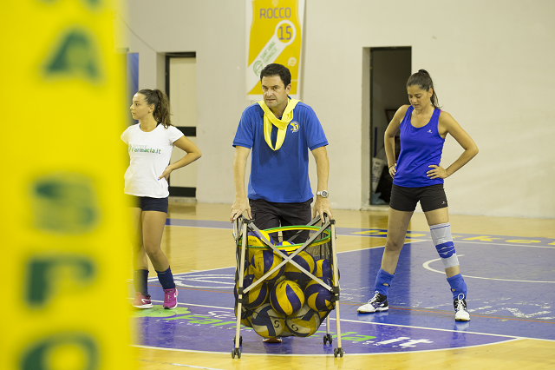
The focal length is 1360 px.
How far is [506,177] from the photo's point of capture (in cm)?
2923

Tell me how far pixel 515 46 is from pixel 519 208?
3.44 meters

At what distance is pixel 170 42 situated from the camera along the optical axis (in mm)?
36219

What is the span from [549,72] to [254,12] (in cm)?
869

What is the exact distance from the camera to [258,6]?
3384 cm

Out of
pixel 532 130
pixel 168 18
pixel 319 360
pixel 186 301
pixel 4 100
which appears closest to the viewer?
pixel 4 100

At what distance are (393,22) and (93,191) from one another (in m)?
30.5

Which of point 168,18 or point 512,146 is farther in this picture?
point 168,18

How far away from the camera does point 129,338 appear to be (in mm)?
1121

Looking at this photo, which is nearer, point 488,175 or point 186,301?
point 186,301

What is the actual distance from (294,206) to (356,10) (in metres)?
22.9

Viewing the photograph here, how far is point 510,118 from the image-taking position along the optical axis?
29109 millimetres

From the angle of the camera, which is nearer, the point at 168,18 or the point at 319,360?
the point at 319,360

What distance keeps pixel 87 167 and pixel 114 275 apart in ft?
0.32

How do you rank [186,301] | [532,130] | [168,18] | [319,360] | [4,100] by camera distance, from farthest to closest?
[168,18]
[532,130]
[186,301]
[319,360]
[4,100]

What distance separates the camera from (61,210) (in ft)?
3.54

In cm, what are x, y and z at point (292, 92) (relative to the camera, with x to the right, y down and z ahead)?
(37, -224, 3297)

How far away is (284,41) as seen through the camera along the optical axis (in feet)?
109

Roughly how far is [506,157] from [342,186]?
491 cm

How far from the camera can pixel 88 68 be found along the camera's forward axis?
110 centimetres

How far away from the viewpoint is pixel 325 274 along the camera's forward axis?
8.88 meters

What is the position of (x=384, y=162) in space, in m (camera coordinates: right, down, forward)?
(2.67, -0.55, 33.84)

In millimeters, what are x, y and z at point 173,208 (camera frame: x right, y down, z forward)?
(-2554, 566, 33469)
